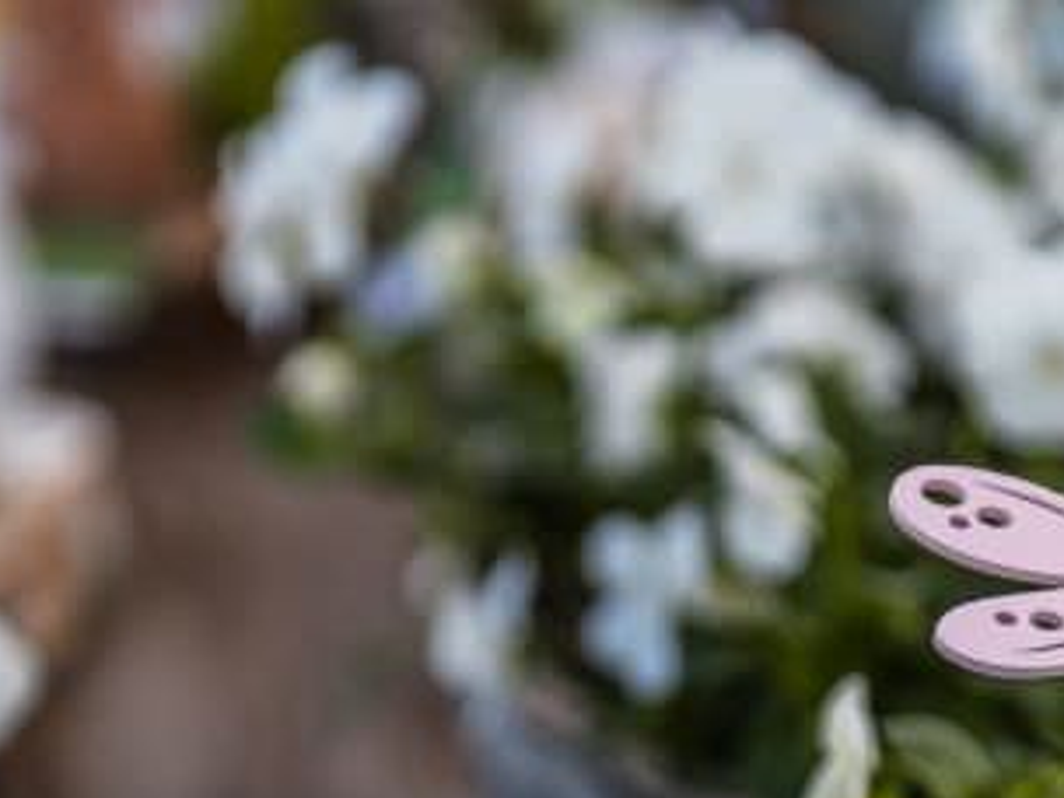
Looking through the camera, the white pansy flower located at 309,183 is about 105.9 cm away.
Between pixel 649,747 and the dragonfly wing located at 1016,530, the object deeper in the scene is pixel 649,747.
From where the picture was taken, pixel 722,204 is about 104.1 cm away.
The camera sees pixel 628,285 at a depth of 109.1 cm.
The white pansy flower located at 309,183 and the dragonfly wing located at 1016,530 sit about 39.1 cm from each other.
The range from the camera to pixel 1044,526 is 69.9 cm.
